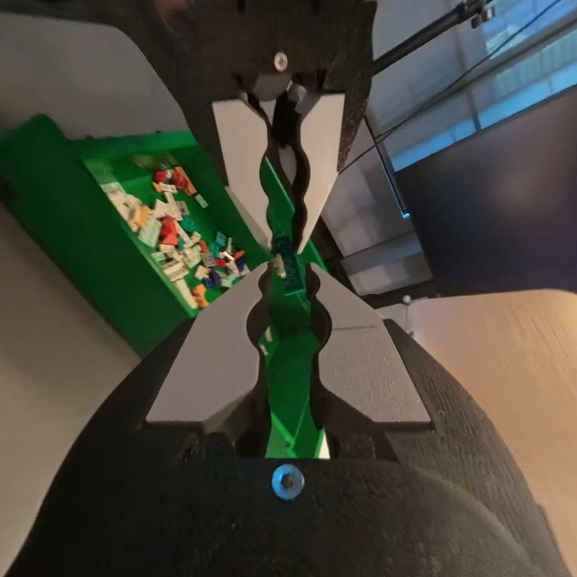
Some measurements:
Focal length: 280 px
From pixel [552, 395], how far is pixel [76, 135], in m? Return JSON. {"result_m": 0.536}
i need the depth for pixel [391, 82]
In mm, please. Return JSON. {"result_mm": 2085}
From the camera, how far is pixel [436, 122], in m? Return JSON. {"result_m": 2.174}
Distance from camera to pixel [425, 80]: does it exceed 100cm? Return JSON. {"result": true}
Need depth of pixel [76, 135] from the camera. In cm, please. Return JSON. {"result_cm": 24.5}
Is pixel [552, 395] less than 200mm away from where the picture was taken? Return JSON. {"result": false}
